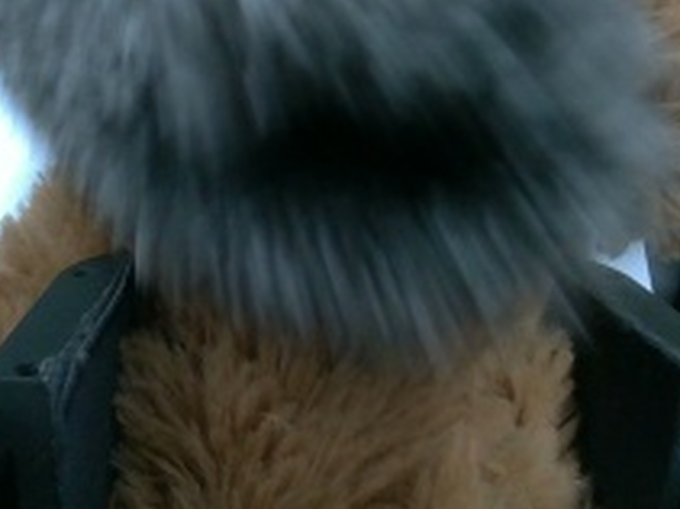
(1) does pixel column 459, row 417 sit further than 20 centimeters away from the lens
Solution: nope
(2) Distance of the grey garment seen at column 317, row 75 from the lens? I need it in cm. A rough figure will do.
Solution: 7 centimeters
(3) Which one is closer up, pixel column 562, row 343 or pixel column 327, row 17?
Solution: pixel column 327, row 17
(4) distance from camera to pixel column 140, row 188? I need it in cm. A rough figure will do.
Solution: 8 centimeters
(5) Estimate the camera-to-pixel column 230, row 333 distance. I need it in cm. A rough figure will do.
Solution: 9 centimeters
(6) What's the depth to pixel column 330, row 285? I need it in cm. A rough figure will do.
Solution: 8 centimeters
